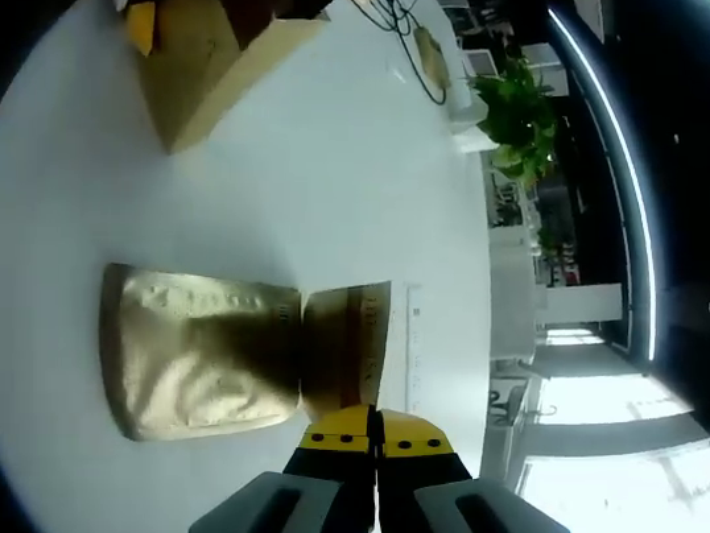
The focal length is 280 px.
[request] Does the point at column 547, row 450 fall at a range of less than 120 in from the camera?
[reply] yes
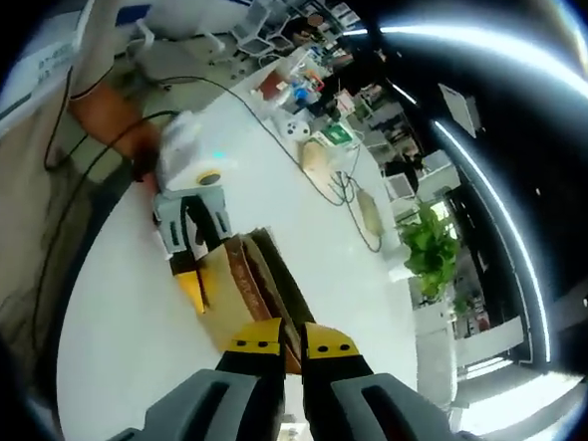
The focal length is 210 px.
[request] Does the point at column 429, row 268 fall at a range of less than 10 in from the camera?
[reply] no
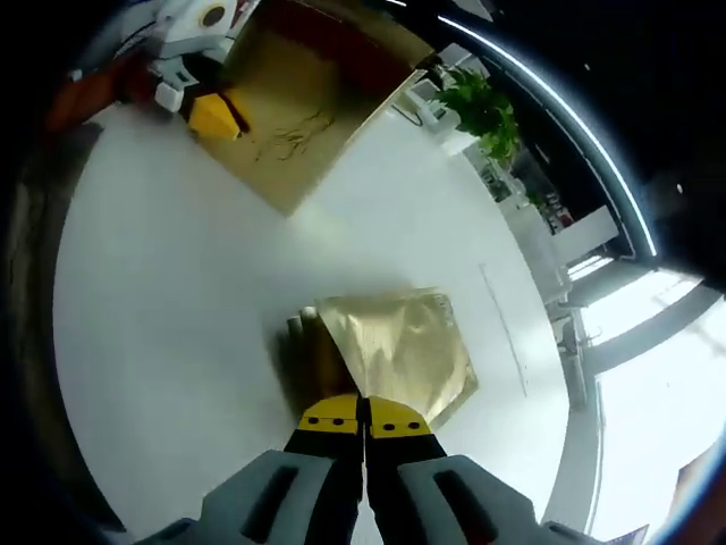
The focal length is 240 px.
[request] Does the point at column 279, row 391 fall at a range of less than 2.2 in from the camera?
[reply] no
